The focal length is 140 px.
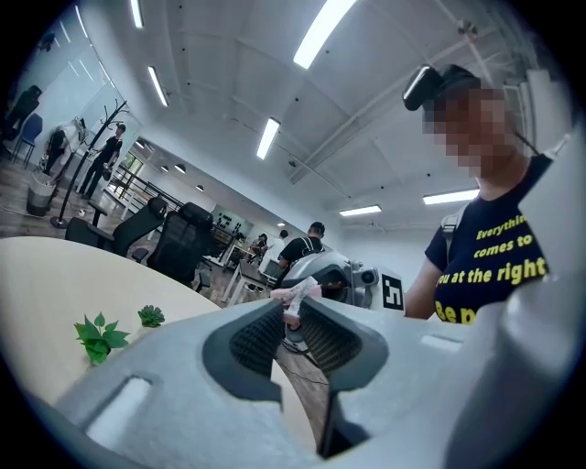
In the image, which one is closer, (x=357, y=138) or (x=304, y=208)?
(x=357, y=138)

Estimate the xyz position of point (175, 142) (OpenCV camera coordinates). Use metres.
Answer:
(-3.458, -2.625, 2.939)

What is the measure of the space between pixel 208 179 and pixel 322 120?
3.593m

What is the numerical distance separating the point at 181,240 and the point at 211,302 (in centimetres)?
80.4

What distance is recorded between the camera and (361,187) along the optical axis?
3179mm

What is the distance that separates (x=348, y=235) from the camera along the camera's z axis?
486.6 cm

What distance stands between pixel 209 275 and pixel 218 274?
0.341 metres

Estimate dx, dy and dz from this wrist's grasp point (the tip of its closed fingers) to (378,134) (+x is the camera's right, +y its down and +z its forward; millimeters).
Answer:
(1442, -1679, 1709)

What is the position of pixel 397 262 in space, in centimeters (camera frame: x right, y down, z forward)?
(264.9, 79.3, 293.7)

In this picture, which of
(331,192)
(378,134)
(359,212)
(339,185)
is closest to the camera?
(378,134)

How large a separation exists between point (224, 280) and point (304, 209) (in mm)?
3189

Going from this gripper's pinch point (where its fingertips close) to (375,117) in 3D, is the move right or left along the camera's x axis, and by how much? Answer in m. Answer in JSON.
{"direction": "right", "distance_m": 1.295}

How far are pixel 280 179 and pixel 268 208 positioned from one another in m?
1.000

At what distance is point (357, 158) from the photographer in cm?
248.8

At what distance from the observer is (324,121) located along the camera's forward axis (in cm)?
218.9

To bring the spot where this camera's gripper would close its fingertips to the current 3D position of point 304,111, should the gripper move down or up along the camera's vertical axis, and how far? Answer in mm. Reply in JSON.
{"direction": "up", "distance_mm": 2351}

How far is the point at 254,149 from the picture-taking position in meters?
3.787

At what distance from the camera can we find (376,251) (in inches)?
142.25

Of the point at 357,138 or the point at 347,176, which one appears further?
the point at 347,176

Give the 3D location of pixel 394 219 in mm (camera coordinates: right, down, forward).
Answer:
(2898, -328, 3411)

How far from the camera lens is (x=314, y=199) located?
15.393 feet

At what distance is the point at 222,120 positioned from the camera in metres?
3.068

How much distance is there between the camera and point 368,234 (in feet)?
13.556

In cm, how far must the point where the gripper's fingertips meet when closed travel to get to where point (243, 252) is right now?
453.3

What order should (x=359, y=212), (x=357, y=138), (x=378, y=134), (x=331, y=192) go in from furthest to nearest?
1. (x=331, y=192)
2. (x=359, y=212)
3. (x=357, y=138)
4. (x=378, y=134)

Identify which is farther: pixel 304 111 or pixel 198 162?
pixel 198 162

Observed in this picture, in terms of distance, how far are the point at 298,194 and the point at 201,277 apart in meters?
3.922
